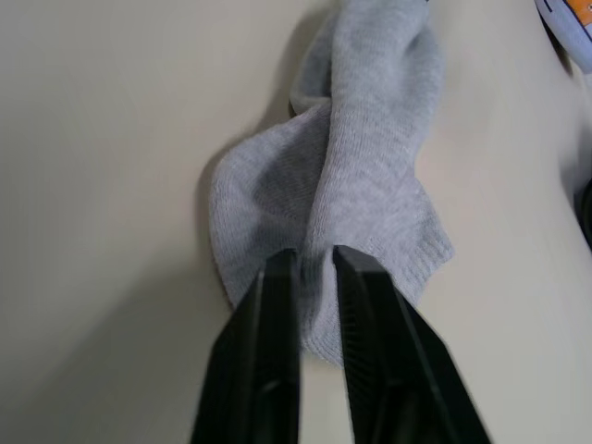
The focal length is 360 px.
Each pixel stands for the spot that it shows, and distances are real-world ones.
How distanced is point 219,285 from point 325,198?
0.128 ft

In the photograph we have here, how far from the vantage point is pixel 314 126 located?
4.73 inches

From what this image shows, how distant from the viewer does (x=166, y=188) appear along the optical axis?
0.098 m

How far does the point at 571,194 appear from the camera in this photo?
29.8 centimetres

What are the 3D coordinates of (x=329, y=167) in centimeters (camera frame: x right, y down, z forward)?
(1.0, -1.6, 11.0)

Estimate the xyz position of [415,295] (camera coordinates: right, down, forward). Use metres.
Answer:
(0.045, 0.029, 0.138)

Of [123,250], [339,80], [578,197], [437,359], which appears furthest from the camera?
[578,197]

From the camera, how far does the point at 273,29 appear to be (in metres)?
0.143

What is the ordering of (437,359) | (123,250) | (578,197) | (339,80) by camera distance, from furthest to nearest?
(578,197) > (339,80) > (123,250) > (437,359)

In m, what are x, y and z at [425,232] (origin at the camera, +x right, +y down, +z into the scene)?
(0.052, 0.005, 0.146)

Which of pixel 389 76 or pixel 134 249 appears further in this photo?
pixel 389 76

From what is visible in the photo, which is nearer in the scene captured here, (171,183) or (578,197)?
(171,183)

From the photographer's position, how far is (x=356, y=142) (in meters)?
0.118

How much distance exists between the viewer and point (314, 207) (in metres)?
0.106

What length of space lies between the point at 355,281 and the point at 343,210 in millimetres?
39

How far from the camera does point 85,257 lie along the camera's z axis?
8.3 cm

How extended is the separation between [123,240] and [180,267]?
16mm

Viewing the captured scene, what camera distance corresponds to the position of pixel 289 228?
111mm

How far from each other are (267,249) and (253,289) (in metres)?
0.035

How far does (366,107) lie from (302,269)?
2.41 inches

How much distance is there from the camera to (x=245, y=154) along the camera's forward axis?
0.359 ft

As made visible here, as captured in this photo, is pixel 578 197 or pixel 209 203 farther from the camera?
pixel 578 197

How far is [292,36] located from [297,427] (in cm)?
14.2
